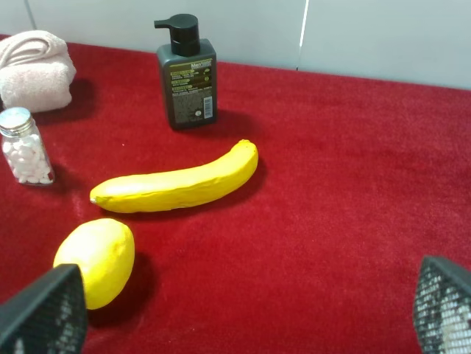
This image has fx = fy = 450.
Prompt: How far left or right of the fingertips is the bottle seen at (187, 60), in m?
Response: 0.045 m left

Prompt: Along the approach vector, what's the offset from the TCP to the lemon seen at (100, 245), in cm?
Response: about 22.9 cm

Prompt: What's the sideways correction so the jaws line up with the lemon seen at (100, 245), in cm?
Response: 11.0 cm left

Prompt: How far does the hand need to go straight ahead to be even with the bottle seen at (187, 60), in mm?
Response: about 404 mm

